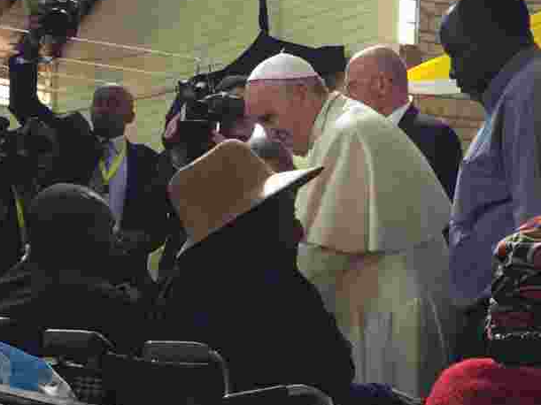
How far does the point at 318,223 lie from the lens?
10.7ft

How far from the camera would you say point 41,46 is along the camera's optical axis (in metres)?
0.69

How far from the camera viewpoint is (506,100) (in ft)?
8.95

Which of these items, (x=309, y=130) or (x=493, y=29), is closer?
(x=493, y=29)

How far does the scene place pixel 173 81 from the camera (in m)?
8.30

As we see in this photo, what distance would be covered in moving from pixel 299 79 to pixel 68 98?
7.88 feet

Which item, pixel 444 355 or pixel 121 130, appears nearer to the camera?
pixel 444 355

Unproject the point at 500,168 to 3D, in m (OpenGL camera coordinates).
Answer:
(0.57, 0.08, -2.77)

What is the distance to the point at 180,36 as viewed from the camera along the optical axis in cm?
850

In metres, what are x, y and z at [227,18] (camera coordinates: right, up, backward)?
(-0.32, 1.39, -8.55)

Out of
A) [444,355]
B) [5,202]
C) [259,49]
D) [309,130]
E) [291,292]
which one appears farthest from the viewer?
[259,49]

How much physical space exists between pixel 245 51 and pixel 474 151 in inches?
173

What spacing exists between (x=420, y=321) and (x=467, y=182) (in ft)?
1.54

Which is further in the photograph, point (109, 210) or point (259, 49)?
point (259, 49)

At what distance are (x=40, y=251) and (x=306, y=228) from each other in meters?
0.92

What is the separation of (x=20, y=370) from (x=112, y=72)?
57cm

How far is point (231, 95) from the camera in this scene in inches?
164

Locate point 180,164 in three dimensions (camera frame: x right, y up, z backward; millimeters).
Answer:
(-315, 131, -3969)

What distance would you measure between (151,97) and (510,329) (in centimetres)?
677

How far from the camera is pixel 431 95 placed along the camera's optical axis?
6.75 meters

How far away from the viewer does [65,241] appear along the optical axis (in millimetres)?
2599

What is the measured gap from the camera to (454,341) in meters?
3.12

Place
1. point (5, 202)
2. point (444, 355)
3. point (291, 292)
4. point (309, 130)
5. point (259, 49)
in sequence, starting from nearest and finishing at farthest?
1. point (5, 202)
2. point (291, 292)
3. point (444, 355)
4. point (309, 130)
5. point (259, 49)
